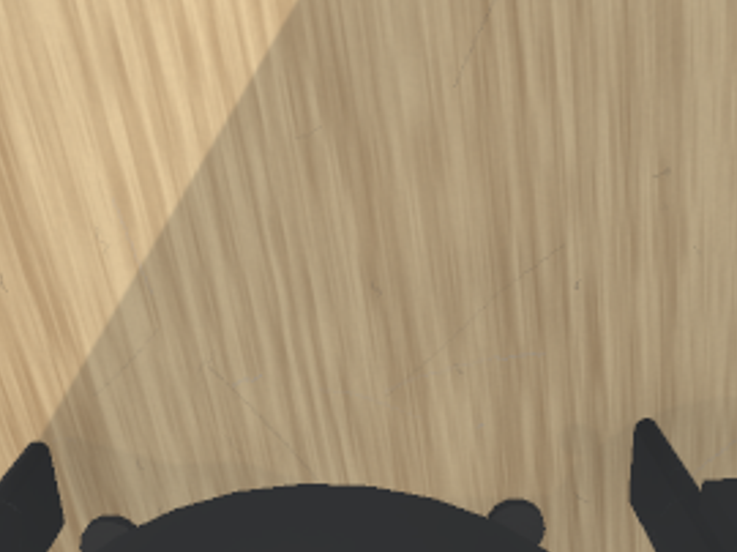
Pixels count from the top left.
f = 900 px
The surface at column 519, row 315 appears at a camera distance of 4.9 inches.
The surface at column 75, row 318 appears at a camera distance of 5.0 inches.
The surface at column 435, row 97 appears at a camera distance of 4.6 inches.
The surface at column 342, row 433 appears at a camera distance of 5.2 inches.
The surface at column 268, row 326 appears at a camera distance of 5.0 inches.
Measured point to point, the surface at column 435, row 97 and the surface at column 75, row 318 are 2.2 inches apart.
